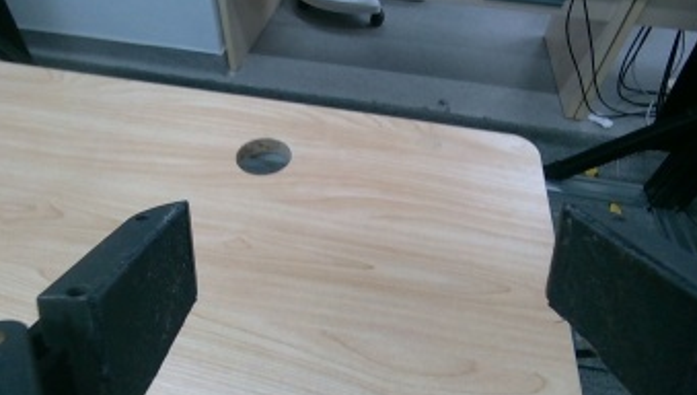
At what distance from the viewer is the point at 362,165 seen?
40.0 centimetres

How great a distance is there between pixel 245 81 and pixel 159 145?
1.182 m

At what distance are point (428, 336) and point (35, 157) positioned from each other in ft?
1.204

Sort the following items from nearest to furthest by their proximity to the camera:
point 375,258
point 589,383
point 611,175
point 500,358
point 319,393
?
point 319,393, point 500,358, point 375,258, point 589,383, point 611,175

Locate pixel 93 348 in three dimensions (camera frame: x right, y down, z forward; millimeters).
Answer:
(-36, 22, 63)

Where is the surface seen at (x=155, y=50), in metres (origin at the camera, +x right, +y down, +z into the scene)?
(-0.675, -0.513, 1.529)

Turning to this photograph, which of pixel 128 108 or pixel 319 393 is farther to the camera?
pixel 128 108

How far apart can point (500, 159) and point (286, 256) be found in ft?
0.717

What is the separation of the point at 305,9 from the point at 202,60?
1.934 ft

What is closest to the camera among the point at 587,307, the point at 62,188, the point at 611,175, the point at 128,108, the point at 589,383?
the point at 587,307

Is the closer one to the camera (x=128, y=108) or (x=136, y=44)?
(x=128, y=108)

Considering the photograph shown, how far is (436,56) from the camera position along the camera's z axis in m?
1.683

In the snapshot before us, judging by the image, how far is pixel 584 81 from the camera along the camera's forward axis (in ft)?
4.491

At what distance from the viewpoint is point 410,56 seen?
167.4 cm

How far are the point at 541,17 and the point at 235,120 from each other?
192.5 centimetres

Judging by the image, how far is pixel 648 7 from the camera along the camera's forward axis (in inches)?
46.94

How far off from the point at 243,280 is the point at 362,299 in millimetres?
85

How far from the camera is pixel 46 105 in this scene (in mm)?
439

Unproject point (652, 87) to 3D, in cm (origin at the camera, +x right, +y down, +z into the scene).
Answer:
(107.6, -39.0, 160.2)

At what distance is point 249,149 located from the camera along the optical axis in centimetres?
40.9

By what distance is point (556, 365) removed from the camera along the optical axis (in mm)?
284

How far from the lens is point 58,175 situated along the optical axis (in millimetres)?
373

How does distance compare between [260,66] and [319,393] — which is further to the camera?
[260,66]
